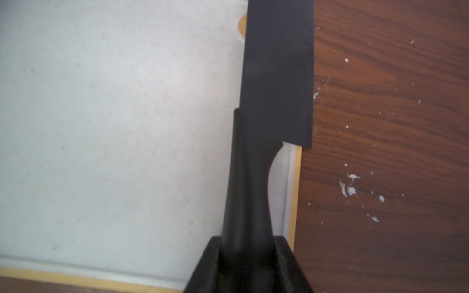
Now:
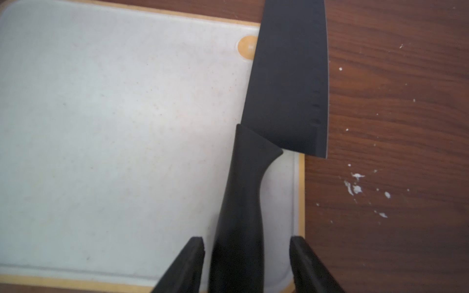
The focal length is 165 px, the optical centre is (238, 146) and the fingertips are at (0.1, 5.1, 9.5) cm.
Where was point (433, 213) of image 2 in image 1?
[426, 221]
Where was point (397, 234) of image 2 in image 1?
[386, 240]
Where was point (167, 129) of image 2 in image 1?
[152, 111]
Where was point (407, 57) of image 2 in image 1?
[418, 54]
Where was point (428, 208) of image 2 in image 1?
[421, 216]
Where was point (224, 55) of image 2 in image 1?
[222, 33]
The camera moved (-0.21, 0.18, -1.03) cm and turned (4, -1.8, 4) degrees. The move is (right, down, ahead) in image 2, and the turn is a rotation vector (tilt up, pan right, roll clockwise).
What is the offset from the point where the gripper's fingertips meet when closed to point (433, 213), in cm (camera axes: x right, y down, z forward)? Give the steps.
Match in image 1: (426, 221)
Lens distortion: small, but non-square pixels can throw off triangulation
Estimated depth ≈ 12.5 cm
Right of the camera ≈ 14.9 cm
Down from the camera ≈ 4.8 cm
Offset = (right, down, depth) − fingertips = (14.9, 4.8, 12.5) − (0.1, 5.1, 9.5) = (14.8, -0.3, 3.0) cm
Between the fingers? no
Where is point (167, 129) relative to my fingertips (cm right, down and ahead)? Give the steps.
Match in image 1: (152, 111)
Lens distortion: small
Corrected for the turn = (152, 111) rotated by (-4, 1.8, -4) degrees = (158, 129)
Disparity in x = 158 − 167 = -9 px, too small to triangulate
Estimated depth ≈ 12.8 cm
Right of the camera ≈ -5.6 cm
Down from the camera ≈ -1.2 cm
Offset = (right, down, depth) − fingertips = (-5.6, -1.2, 12.8) − (0.1, 5.1, 9.5) = (-5.7, -6.3, 3.3) cm
Between the fingers? no
